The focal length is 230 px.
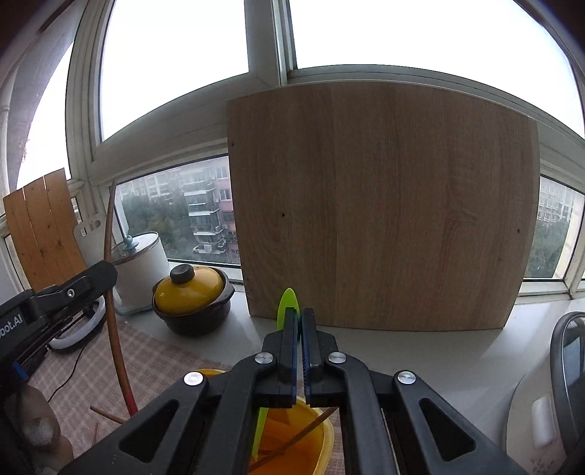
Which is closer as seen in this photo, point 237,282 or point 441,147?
point 441,147

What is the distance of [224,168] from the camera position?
0.465 meters

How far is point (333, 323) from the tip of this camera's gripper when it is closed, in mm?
295

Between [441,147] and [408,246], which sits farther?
[408,246]

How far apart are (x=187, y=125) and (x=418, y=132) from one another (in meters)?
0.412

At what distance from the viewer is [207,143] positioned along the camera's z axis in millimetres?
370

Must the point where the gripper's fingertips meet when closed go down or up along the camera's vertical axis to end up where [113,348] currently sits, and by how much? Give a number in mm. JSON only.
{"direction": "down", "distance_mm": 23}

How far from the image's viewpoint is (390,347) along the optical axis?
33.9cm

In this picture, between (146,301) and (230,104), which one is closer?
(230,104)

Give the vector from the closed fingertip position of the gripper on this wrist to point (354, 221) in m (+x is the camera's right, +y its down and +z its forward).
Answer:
(0.086, -0.084, 0.193)

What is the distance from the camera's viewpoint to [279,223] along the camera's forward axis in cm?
35.6

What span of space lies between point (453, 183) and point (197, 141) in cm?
45.0

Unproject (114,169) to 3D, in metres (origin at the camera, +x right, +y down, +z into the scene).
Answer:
(-0.524, -0.247, 0.462)

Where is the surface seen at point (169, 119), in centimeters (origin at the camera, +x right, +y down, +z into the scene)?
(-27.0, -28.8, 36.3)

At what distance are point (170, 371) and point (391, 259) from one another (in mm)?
419

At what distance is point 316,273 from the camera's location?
1.215 feet

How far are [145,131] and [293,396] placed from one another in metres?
0.590

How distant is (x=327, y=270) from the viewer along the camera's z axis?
363mm

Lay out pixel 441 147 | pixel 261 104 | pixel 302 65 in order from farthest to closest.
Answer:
pixel 302 65 → pixel 261 104 → pixel 441 147

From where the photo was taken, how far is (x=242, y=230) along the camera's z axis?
0.380 meters

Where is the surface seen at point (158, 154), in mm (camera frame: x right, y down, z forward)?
(-308, -225, 404)

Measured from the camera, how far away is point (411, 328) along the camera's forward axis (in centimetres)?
35.9

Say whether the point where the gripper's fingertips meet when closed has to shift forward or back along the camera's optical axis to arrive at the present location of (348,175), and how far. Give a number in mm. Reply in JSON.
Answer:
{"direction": "forward", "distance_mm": 170}

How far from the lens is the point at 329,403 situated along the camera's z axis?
67 mm

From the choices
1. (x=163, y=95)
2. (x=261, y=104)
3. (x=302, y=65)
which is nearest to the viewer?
(x=261, y=104)

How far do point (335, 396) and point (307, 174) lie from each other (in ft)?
0.983

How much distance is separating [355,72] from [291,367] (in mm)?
431
